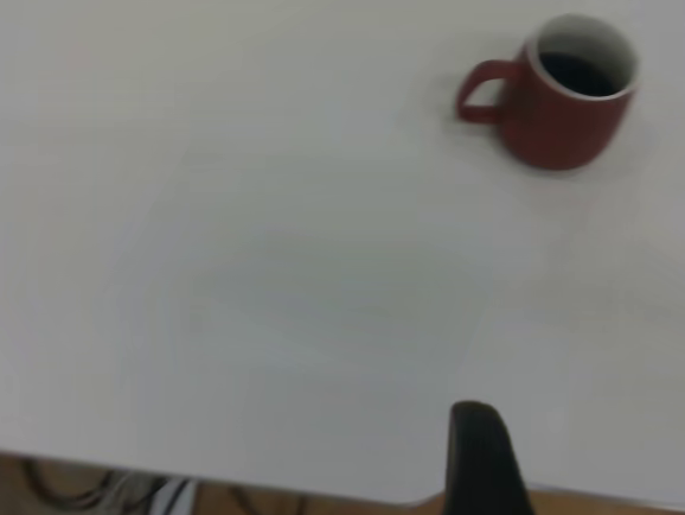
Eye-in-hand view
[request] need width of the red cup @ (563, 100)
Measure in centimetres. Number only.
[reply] 8.9
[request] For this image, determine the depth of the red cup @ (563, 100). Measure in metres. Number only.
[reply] 0.496
